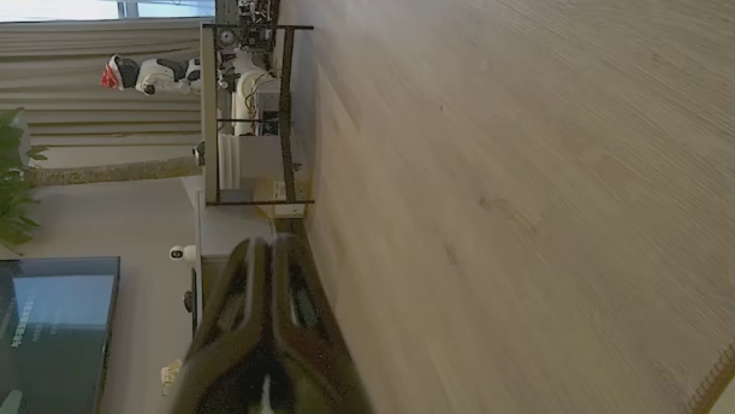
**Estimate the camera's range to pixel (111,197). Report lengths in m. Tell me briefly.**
The range from the camera to pixel (111,197) is 3.289 m.

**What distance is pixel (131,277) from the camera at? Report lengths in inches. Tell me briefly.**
The camera is separated from pixel (131,277) by 111.0 in.

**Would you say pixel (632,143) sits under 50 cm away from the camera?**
nope

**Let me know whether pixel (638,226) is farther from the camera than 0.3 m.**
yep

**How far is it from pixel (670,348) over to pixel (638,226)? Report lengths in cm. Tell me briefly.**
The distance from pixel (670,348) to pixel (638,226) is 13.4 cm.

